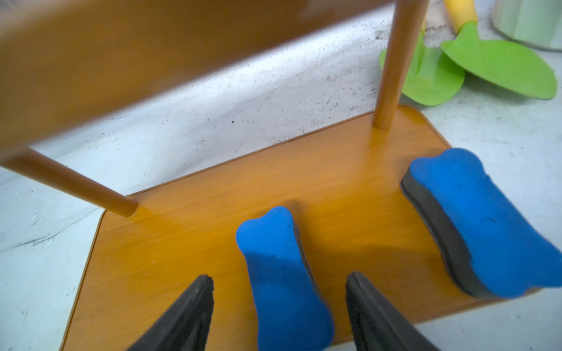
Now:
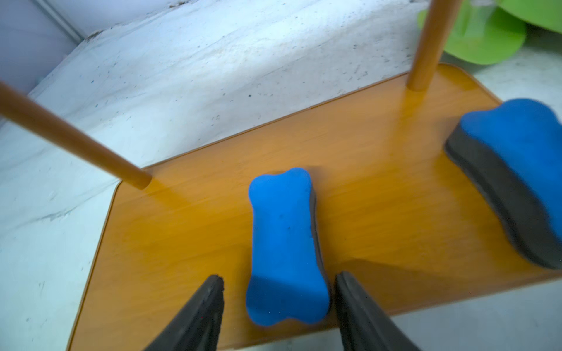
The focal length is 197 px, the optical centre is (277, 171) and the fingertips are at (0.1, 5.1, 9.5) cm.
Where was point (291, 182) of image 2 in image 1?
[275, 222]
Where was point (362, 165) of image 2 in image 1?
[333, 199]
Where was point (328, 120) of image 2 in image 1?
[303, 153]
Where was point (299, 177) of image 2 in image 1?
[281, 217]
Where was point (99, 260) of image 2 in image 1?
[84, 289]
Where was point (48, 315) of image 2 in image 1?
[32, 343]
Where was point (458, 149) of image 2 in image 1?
[410, 189]
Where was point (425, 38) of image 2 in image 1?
[386, 80]
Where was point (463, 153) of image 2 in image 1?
[413, 193]
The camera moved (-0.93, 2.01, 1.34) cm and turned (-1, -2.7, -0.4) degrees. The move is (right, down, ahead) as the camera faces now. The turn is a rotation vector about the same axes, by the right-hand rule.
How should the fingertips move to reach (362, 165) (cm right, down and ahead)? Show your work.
Same point in image 1: (333, 199)
Lens distortion: small, but non-square pixels can throw off triangulation
Depth ~ 12.8 cm
Right of the camera = (x - centre x) * depth / focal length = (362 - 277) * 12.8 / 197 = 5.5 cm
Down from the camera = (y - centre y) * depth / focal length = (165 - 171) * 12.8 / 197 = -0.4 cm
Offset = (right, down, depth) - fingertips = (5.5, -0.4, 12.8) - (0.1, 5.1, 9.5) = (5.4, -5.5, 3.3) cm
Would the fingertips close on that exact spot? no
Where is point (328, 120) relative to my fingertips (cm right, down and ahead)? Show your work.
Same point in image 1: (303, 153)
Lens distortion: small, but non-square pixels can throw off triangulation
Depth ~ 15.4 cm
Right of the camera ~ 4.0 cm
Down from the camera ~ -3.7 cm
Offset = (right, down, depth) - fingertips = (4.0, -3.7, 15.4) - (0.1, 5.1, 9.5) = (3.9, -8.8, 5.9) cm
Would the fingertips close on that exact spot? no
